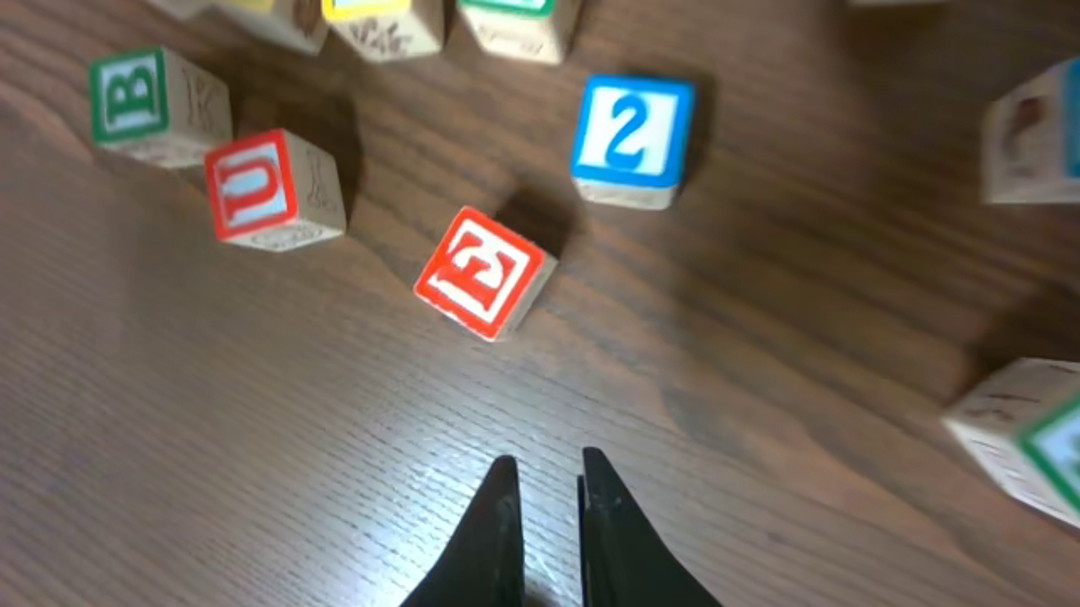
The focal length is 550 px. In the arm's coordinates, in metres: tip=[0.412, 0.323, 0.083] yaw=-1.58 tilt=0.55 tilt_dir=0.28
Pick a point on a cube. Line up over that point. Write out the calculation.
Cube: pixel (635, 108)
Going straight down, the gripper lands at: (581, 431)
Offset right in the image ~ 0.018 m
Offset up in the image ~ 0.094 m
Image right, in the arm's axes = (cos(yaw), sin(yaw)) = (cos(-1.58), sin(-1.58)) = (-0.009, -1.000)
Image up, in the arm's axes = (-sin(yaw), cos(yaw)) = (1.000, -0.009)
Move = offset right * image right + offset up * image up = 0.018 * (-0.009, -1.000) + 0.094 * (1.000, -0.009) = (0.094, -0.019) m
Target = tip + move = (0.412, 0.323) + (0.094, -0.019) = (0.506, 0.304) m
Length of the move = sqrt(0.094**2 + (-0.019)**2) = 0.096 m
Lined up before moving (within 0.02 m)? 0.096 >= 0.02, so no
